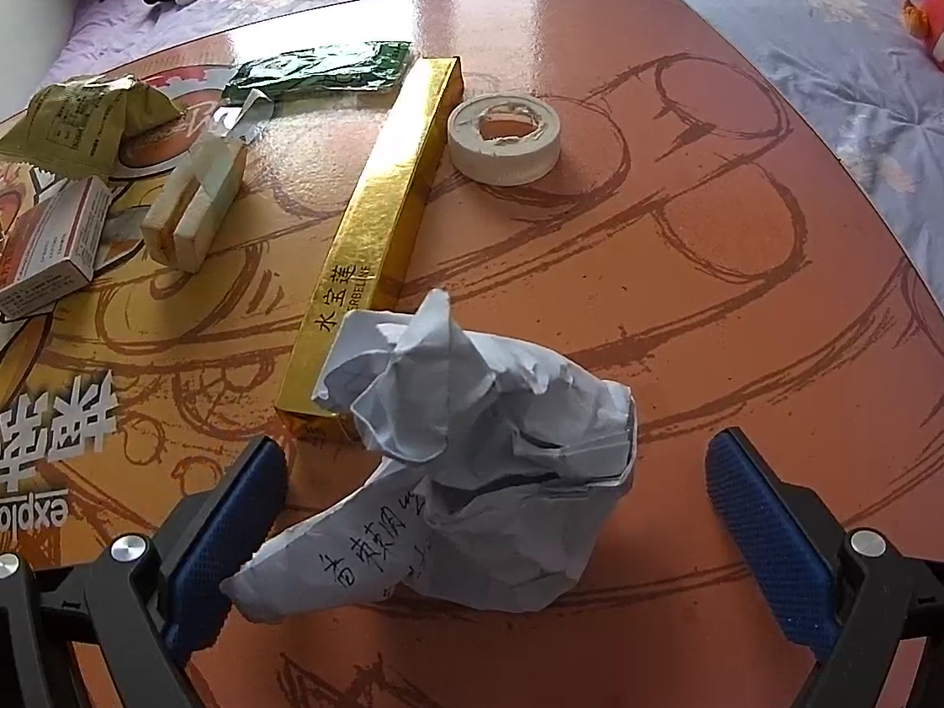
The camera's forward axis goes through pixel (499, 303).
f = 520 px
Taking the camera as the origin, where is the tape roll? Express it as x, y, z in cm along x right, y up, z backward.
(0.1, 5.0, -16.6)
